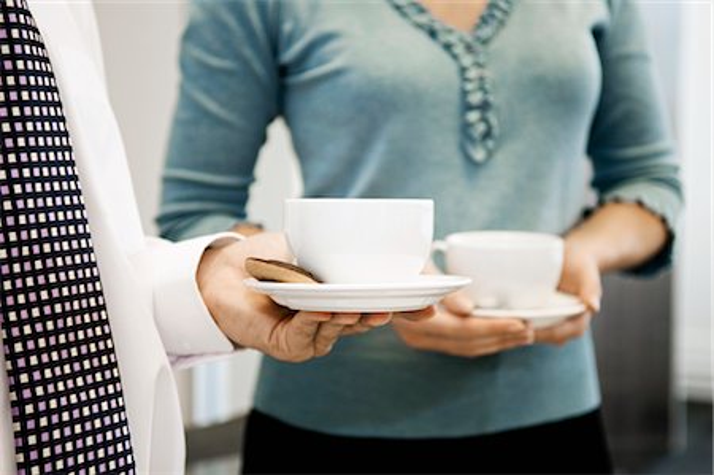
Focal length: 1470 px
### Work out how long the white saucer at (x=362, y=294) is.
14.8 cm

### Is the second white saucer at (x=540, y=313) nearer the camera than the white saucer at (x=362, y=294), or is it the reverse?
the white saucer

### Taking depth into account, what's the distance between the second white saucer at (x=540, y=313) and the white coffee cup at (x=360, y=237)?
25.4 cm

